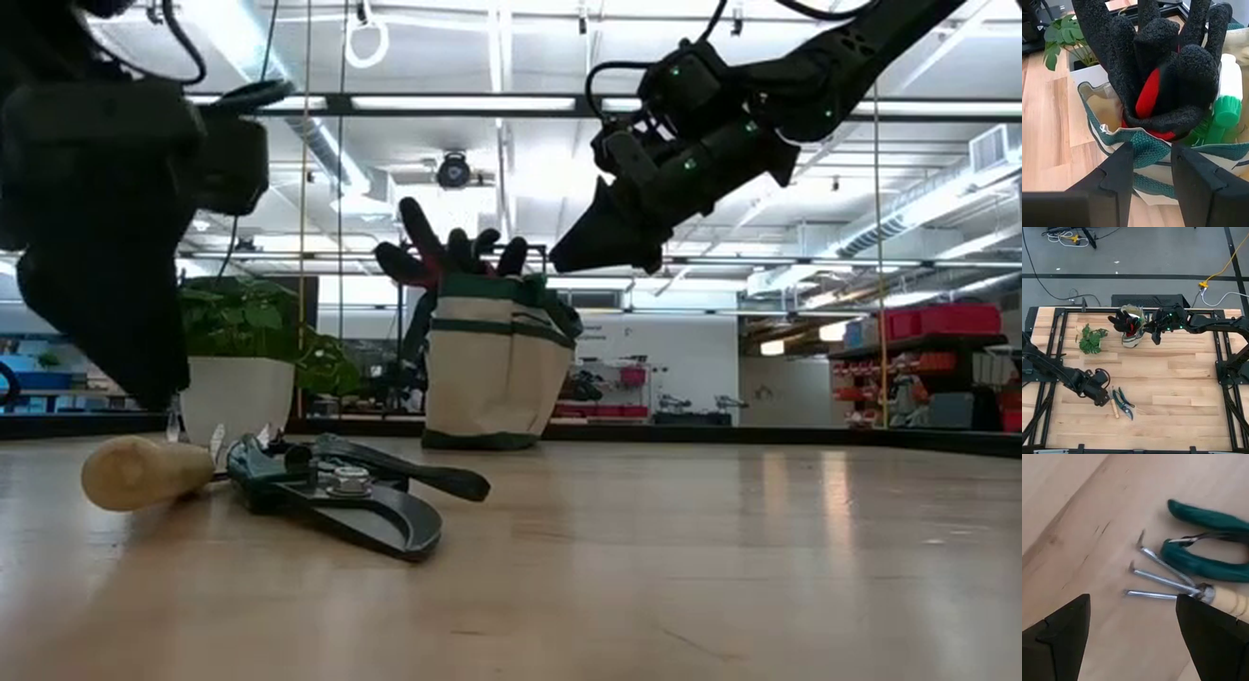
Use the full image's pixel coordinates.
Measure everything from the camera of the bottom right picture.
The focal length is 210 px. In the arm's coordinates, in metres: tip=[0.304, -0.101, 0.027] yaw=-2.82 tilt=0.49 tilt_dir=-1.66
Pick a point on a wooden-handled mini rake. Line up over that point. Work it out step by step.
Wooden-handled mini rake: at (1190, 585)
Where the gripper would land: (1120, 601)
Gap right in the picture ≈ 0.052 m
Gap up in the picture ≈ 0.010 m
Picture right, in the arm's axes = (cos(yaw), sin(yaw)) = (cos(-2.82), sin(-2.82)) = (-0.949, -0.316)
Picture up, in the arm's axes = (-sin(yaw), cos(yaw)) = (0.316, -0.949)
Move = gap right * picture right + gap up * picture up = 0.052 * (-0.949, -0.316) + 0.010 * (0.316, -0.949) = (-0.046, -0.026) m
New position = tip + move = (0.304, -0.101) + (-0.046, -0.026) = (0.258, -0.127) m
Distance to move = sqrt((-0.046)^2 + (-0.026)^2) = 0.053 m
Lined up already (within 0.02 m)? 0.053 >= 0.02, so no
